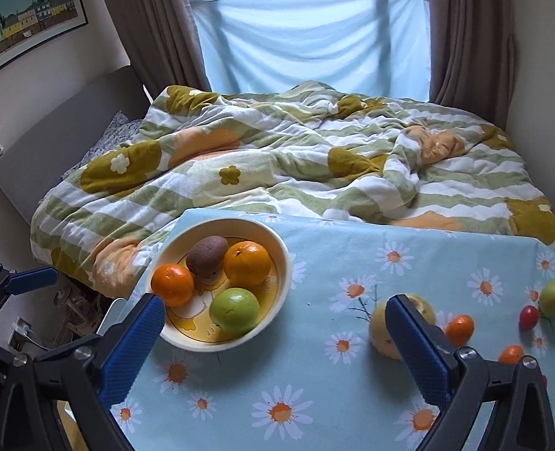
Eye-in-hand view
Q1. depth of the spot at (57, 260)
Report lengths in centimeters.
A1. 73.8cm

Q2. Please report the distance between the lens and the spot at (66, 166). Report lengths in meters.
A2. 0.937m

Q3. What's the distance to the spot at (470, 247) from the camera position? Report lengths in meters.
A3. 0.314m

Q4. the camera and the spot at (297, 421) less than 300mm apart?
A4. yes

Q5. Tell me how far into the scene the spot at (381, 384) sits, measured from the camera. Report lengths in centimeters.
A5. 22.6cm

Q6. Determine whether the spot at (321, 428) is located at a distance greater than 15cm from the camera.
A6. yes

